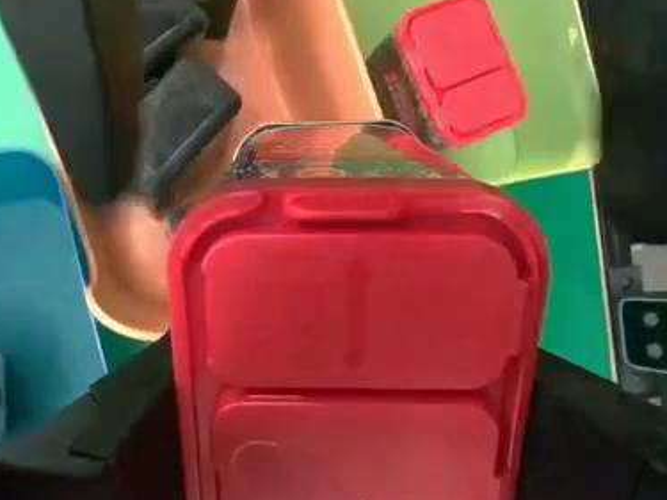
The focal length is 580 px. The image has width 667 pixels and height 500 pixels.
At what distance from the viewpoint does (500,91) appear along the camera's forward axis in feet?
0.903

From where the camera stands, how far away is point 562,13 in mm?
322

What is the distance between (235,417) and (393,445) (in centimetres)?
2.1

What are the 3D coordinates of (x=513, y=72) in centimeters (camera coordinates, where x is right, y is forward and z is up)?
(8.3, 27.8, 8.3)

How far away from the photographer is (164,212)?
0.246m

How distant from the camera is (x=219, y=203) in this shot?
0.230 ft

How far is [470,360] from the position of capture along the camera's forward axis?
0.075 metres

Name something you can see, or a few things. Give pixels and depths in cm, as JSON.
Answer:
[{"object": "pink-red cap", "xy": [354, 367], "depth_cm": 7.4}]

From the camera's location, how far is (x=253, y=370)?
74mm

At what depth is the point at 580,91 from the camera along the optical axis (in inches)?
12.71

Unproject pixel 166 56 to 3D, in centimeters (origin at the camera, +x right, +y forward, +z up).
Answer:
(-7.0, 23.2, 8.0)

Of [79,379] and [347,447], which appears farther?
[79,379]

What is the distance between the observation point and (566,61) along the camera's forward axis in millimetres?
326

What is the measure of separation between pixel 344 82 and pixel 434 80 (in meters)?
0.042

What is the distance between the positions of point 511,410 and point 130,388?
0.165 feet

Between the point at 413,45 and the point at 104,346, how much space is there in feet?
0.693

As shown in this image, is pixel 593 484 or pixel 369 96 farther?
pixel 369 96

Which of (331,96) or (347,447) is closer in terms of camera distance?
(347,447)
